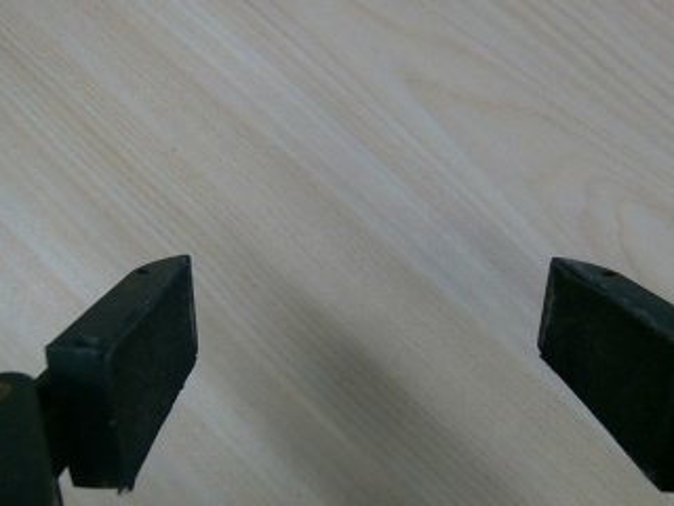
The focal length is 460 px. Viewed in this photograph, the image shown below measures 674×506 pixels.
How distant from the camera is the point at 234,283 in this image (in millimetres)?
147

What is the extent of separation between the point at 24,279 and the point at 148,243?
0.130ft

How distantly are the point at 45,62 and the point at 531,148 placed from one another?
17.5cm

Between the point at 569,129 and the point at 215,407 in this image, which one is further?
the point at 569,129

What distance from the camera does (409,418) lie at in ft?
0.468

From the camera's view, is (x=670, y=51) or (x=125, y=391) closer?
(x=125, y=391)

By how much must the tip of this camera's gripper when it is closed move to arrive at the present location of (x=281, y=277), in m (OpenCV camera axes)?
(-0.025, 0.001, 0.036)

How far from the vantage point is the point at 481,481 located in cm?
14.1

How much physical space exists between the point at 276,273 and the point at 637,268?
124mm

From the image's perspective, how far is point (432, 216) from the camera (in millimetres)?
157

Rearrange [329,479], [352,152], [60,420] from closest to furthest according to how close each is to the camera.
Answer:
[60,420]
[329,479]
[352,152]

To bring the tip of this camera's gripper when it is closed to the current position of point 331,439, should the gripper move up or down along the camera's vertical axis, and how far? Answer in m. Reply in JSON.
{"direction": "down", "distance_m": 0.050}

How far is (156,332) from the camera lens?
0.262 feet

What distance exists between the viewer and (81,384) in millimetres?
64

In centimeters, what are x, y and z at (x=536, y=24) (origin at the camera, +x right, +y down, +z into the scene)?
(7.7, -8.8, 17.7)

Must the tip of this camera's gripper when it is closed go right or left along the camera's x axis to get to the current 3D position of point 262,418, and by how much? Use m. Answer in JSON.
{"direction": "left", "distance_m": 0.029}

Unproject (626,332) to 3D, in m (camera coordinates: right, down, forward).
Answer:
(0.047, 0.013, 0.074)

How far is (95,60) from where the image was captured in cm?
15.9

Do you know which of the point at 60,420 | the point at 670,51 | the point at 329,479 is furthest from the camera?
the point at 670,51

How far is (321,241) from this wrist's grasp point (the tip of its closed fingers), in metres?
0.042

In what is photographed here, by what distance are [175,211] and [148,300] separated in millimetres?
79

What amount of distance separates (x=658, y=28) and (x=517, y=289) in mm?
123

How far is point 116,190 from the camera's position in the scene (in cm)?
15.0

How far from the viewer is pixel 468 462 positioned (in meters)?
0.141

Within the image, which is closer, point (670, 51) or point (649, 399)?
point (649, 399)

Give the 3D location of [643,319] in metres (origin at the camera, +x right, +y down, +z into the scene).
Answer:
(0.047, 0.010, 0.071)

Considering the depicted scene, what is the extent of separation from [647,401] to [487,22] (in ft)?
0.502
